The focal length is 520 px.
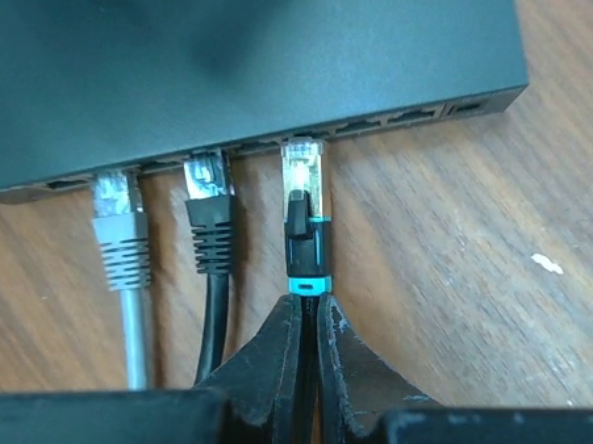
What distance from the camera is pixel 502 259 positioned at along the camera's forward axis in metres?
0.147

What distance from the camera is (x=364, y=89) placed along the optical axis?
13.1 cm

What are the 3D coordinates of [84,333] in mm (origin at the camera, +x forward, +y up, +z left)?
(166, -36, 68)

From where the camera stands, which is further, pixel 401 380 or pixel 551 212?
pixel 551 212

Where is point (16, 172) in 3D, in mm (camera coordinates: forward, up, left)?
(145, 14, 77)

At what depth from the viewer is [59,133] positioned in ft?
0.471

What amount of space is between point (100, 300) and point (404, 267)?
0.096 m

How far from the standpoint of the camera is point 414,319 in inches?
5.90

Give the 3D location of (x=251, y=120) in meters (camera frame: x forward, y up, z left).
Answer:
(0.135, 0.026, 0.011)

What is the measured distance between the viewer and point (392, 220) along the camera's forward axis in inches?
6.00

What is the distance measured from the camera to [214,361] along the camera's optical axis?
0.490 feet

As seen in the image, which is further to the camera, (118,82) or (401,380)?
(118,82)

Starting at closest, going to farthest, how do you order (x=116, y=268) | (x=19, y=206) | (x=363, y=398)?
(x=363, y=398), (x=116, y=268), (x=19, y=206)

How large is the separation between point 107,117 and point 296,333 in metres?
0.078

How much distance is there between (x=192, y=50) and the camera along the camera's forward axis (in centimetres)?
13.8

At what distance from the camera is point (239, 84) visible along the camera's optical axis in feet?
0.445

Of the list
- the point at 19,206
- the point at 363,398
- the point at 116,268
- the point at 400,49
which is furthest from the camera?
the point at 19,206

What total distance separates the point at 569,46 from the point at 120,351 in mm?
163

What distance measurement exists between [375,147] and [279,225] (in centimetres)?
3.7

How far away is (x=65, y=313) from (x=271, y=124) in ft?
0.307

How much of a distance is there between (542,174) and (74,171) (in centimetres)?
13.1

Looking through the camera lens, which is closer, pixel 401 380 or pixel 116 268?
pixel 401 380

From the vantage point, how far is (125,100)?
0.141 metres
